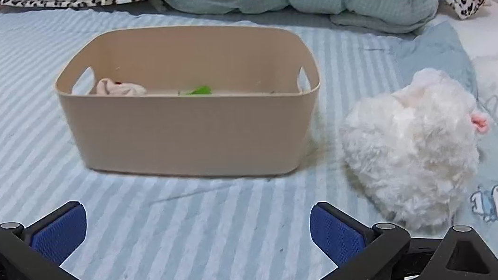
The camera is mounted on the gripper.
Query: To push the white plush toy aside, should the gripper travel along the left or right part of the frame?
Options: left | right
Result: right
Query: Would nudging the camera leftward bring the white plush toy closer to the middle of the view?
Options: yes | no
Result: no
